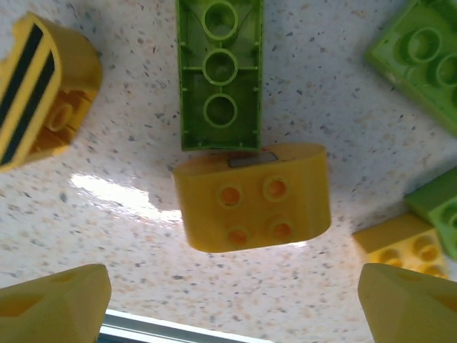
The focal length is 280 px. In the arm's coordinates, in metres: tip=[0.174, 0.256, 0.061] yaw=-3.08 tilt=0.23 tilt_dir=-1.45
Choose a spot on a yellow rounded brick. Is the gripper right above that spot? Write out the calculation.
Yellow rounded brick: pixel (253, 196)
Spot straight below the gripper: (233, 260)
Gap right in the image ≈ 0.007 m
Gap up in the image ≈ 0.025 m
Image right, in the arm's axes = (cos(yaw), sin(yaw)) = (cos(-3.08), sin(-3.08)) = (-0.998, -0.062)
Image up, in the arm's axes = (-sin(yaw), cos(yaw)) = (0.062, -0.998)
Move = gap right × image right + gap up × image up = 0.007 × (-0.998, -0.062) + 0.025 × (0.062, -0.998) = (-0.005, -0.025) m
Target = tip + move = (0.174, 0.256) + (-0.005, -0.025) = (0.169, 0.231) m
Length of the move = √((-0.005)² + (-0.025)²) = 0.025 m
Lined up (within 0.02 m)? 0.025 ≥ 0.02, so no
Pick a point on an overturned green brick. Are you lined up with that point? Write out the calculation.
Overturned green brick: pixel (219, 72)
Spot straight below the gripper: (233, 260)
Gap right in the image ≈ -0.006 m
Gap up in the image ≈ 0.068 m
Image right, in the arm's axes = (cos(yaw), sin(yaw)) = (cos(-3.08), sin(-3.08)) = (-0.998, -0.062)
Image up, in the arm's axes = (-sin(yaw), cos(yaw)) = (0.062, -0.998)
Move = gap right × image right + gap up × image up = -0.006 × (-0.998, -0.062) + 0.068 × (0.062, -0.998) = (0.010, -0.067) m
Target = tip + move = (0.174, 0.256) + (0.010, -0.067) = (0.184, 0.189) m
Length of the move = √(0.010² + (-0.067)²) = 0.068 m
Lined up (within 0.02 m)? 0.068 ≥ 0.02, so no
